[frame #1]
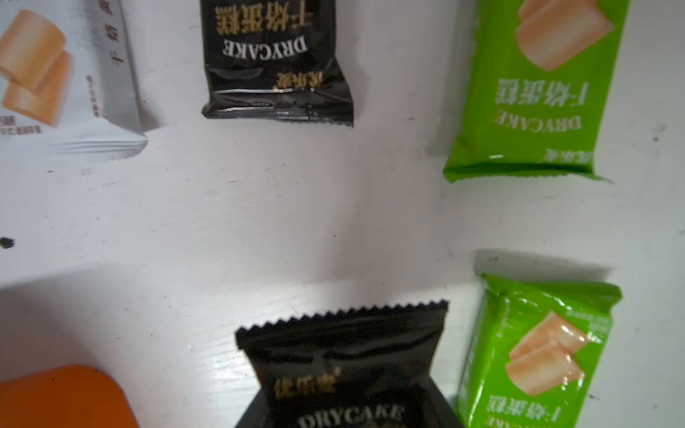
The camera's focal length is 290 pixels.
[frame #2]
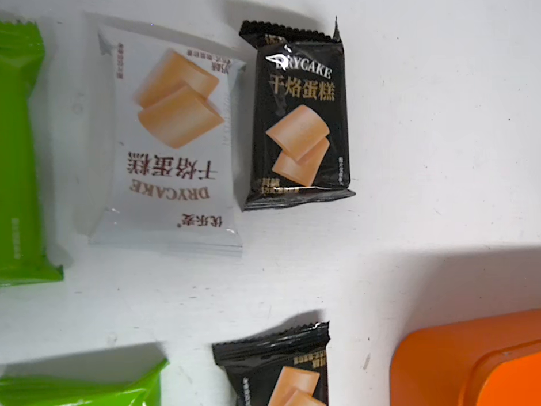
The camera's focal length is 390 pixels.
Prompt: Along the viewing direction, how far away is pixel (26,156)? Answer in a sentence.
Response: It's about 151 millimeters away.

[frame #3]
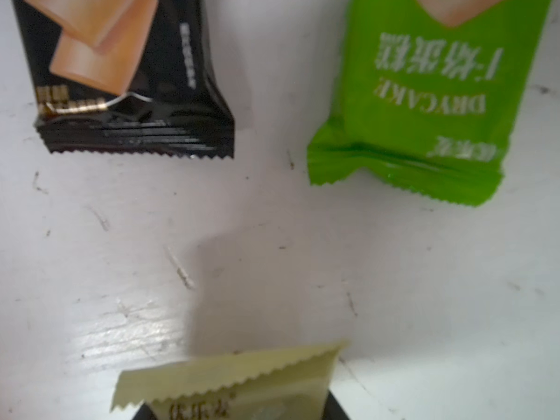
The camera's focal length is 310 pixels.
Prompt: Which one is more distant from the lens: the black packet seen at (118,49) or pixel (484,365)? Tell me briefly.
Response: Probably pixel (484,365).

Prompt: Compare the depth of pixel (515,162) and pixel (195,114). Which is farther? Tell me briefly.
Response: Pixel (515,162), I'd say.

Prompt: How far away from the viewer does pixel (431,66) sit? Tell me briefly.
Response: 80 millimeters from the camera.

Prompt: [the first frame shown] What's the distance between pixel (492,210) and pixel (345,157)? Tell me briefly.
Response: 62 millimeters

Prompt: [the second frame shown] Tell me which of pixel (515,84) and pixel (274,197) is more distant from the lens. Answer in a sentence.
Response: Pixel (515,84), it's more distant.

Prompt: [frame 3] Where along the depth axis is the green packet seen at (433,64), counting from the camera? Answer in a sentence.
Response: Its depth is about 80 millimeters.

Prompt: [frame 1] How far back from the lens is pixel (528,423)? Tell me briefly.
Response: Close to 117 millimeters.

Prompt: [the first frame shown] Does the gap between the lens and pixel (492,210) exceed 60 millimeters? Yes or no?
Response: Yes

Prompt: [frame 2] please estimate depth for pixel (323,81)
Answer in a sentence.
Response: The camera is 179 millimeters from pixel (323,81).

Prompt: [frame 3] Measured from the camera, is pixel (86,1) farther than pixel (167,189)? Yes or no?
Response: No

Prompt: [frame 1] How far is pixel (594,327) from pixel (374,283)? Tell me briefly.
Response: 83 millimeters

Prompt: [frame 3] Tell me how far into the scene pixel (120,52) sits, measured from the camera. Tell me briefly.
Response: 71 millimeters or so.

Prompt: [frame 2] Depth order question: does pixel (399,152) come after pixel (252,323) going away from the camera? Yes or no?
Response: Yes

